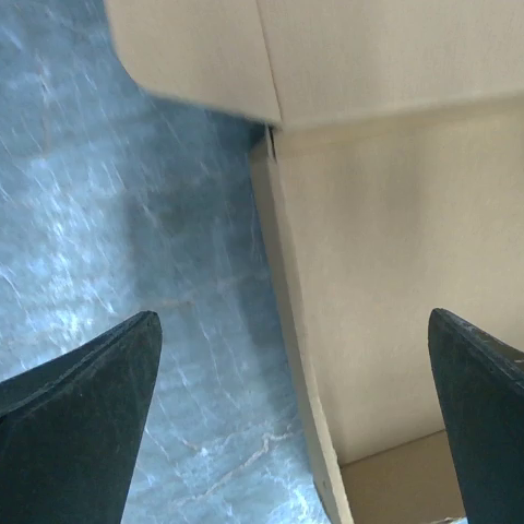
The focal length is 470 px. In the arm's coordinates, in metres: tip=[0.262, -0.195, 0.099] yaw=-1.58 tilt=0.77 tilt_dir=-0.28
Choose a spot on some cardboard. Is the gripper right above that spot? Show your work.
Cardboard: pixel (302, 62)
Spot straight below the gripper: (247, 274)
Offset right in the picture ≈ 0.011 m
Offset up in the picture ≈ 0.086 m
Picture right, in the arm's axes = (cos(yaw), sin(yaw)) = (cos(-1.58), sin(-1.58)) = (-0.009, -1.000)
Picture up, in the arm's axes = (-sin(yaw), cos(yaw)) = (1.000, -0.009)
Move = offset right * picture right + offset up * picture up = 0.011 * (-0.009, -1.000) + 0.086 * (1.000, -0.009) = (0.086, -0.012) m
Target = tip + move = (0.262, -0.195) + (0.086, -0.012) = (0.348, -0.207) m
Distance to move = sqrt(0.086^2 + (-0.012)^2) = 0.087 m
Lined up (within 0.02 m)? 0.087 >= 0.02, so no
